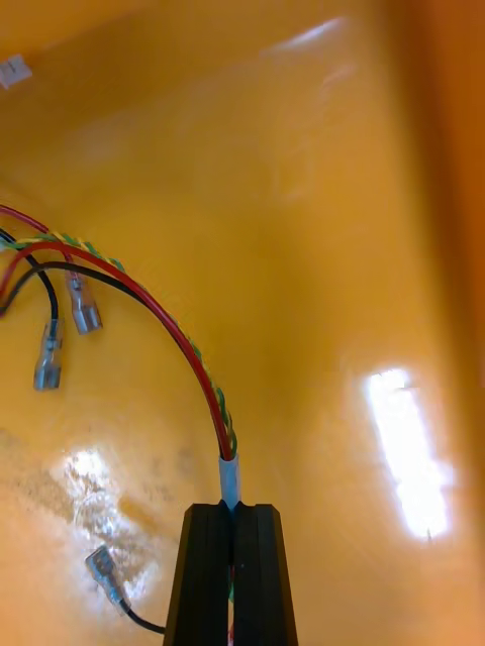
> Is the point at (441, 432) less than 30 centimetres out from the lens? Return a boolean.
true
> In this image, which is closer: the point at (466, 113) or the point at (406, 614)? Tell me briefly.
Closer: the point at (466, 113)
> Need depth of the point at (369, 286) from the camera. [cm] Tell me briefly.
Maybe 11 centimetres.
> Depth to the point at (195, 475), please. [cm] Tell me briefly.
About 13 centimetres from the camera.
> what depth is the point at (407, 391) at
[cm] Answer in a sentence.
The camera is 12 centimetres from the point at (407, 391).
